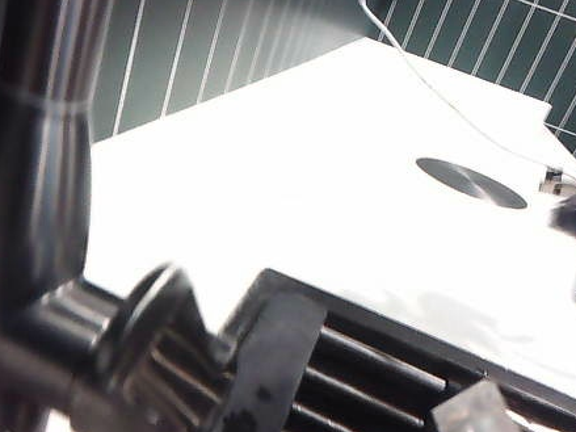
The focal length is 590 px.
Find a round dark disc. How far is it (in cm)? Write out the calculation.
Location: (470, 181)
Edge pixels: (418, 160), (525, 206)
Span in pixels = √((525 - 418)² + (206 - 160)²) = 116 px
Physical span ≈ 16.2 cm
Depth = focal length × physical span / span in pixels = 590 × 16.2 / 116 = 82.4 cm
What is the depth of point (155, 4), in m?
0.38
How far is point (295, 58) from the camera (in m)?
0.89
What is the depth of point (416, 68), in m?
1.70
